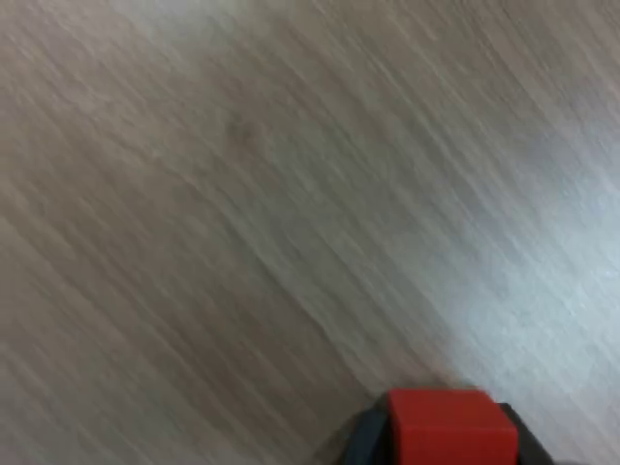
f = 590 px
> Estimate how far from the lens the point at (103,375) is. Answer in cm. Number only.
14.7
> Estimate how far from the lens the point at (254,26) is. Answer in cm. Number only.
14.5
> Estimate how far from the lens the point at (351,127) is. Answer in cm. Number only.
15.1
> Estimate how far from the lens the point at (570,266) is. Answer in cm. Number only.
16.4
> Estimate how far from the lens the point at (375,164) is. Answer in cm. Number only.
15.3
